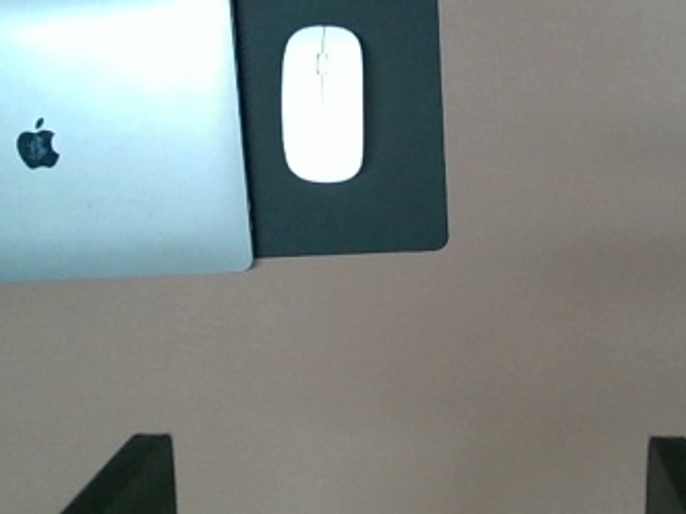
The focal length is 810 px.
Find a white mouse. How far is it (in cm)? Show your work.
Location: (322, 56)
Edges: (323, 25), (323, 181)
Span in the image = 181 - 25 = 156 px
True span ≈ 11.2 cm
Distance = focal length × true span / span in the image = 810 × 11.2 / 156 = 58.2 cm
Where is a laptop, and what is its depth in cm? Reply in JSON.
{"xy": [23, 135], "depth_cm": 58.3}
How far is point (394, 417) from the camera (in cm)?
62.9
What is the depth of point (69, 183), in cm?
58.9
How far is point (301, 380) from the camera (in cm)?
62.4
